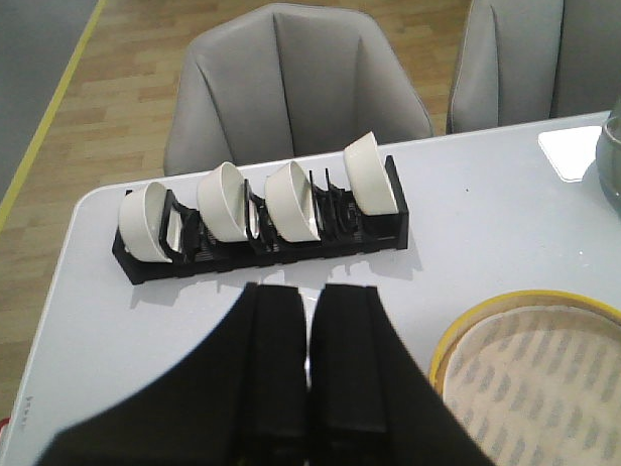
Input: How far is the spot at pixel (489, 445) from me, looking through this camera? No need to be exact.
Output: 0.45 metres
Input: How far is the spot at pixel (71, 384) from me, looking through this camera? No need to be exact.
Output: 0.63 metres
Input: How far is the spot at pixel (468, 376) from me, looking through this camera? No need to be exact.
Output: 0.48 metres
